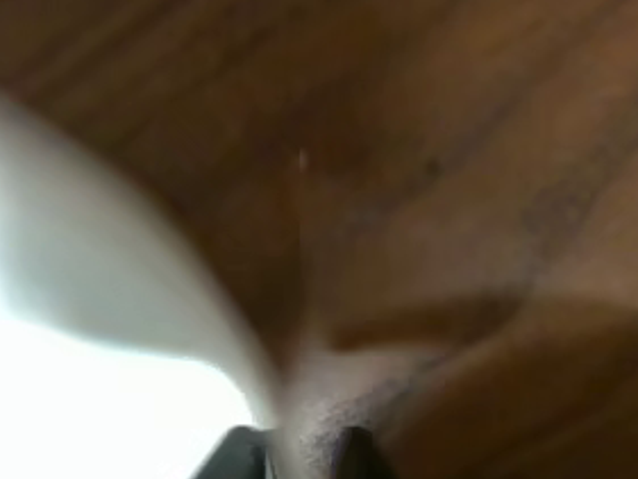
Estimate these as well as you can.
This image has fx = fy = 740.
What is the depth value of the spot at (543, 198)? Round it. -> around 11 centimeters
Given 22 centimeters, is the spot at (191, 130) nearer the camera than that? -> yes
What's the depth of the spot at (516, 262) in this frame? Round it. -> around 11 centimeters
How far is the spot at (19, 355) from me, looking through this camera? Round it. -> around 11 centimeters
Distance of the spot at (105, 275) from camera < 6 centimeters? -> no
How far away does the spot at (471, 216) sit from the point where this was shot? Round it. -> around 11 centimeters
Roughly how far is the spot at (19, 355) from the spot at (471, 466) in the actual scene? Round it. -> around 7 centimeters
Estimate the camera's range to the spot at (471, 466). Round it. -> around 12 centimeters
